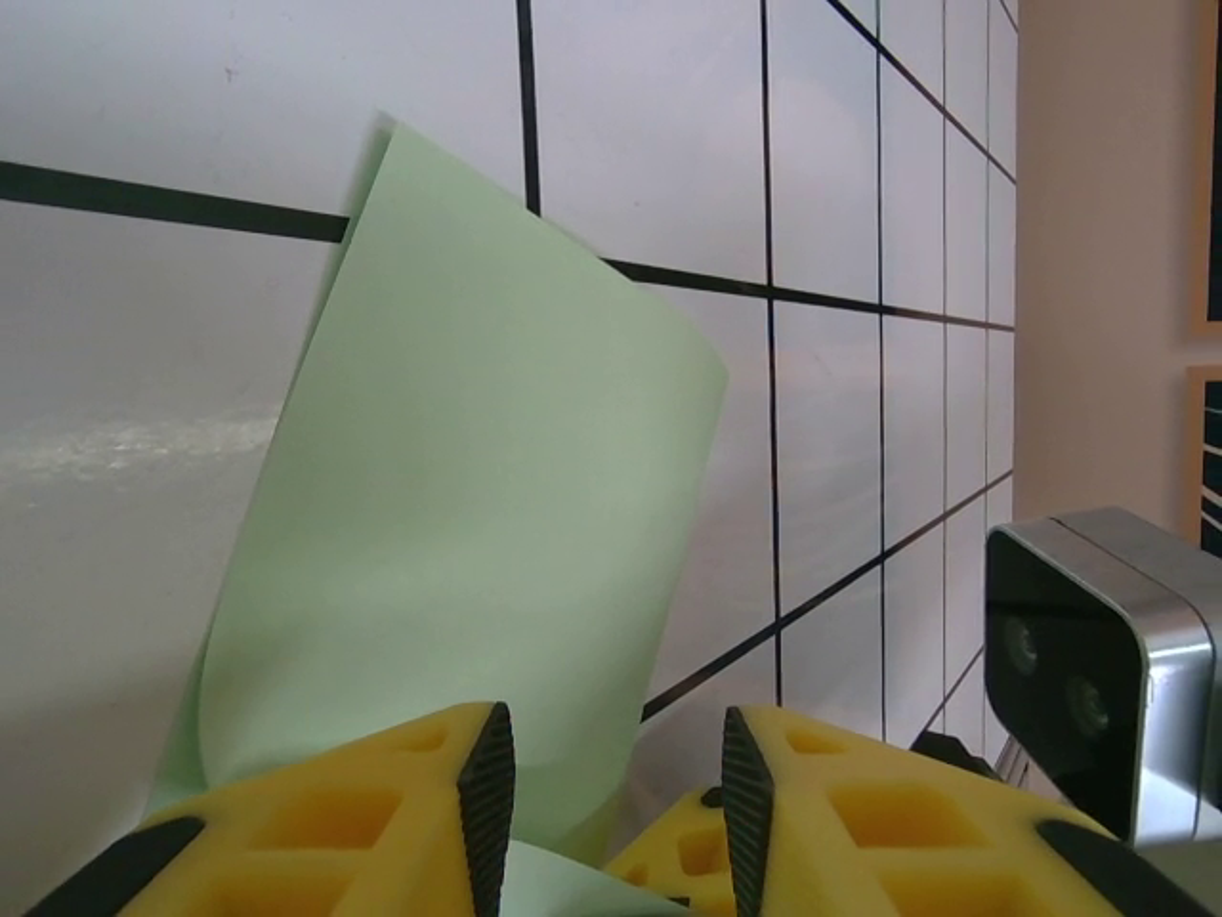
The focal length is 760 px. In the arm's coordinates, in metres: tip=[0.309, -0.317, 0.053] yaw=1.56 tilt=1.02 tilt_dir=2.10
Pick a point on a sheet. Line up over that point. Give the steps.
Sheet: at (480, 480)
Going straight down, the gripper lands at: (396, 678)
Offset right in the image ≈ 0.018 m
Offset up in the image ≈ 0.031 m
Image right, in the arm's axes = (cos(yaw), sin(yaw)) = (cos(1.56), sin(1.56)) = (0.011, 1.000)
Image up, in the arm's axes = (-sin(yaw), cos(yaw)) = (-1.000, 0.011)
Move = offset right * image right + offset up * image up = 0.018 * (0.011, 1.000) + 0.031 * (-1.000, 0.011) = (-0.031, 0.018) m
Target = tip + move = (0.309, -0.317) + (-0.031, 0.018) = (0.278, -0.299) m
Length of the move = sqrt((-0.031)^2 + 0.018^2) = 0.036 m
Already lined up (within 0.02 m)? 0.036 >= 0.02, so no
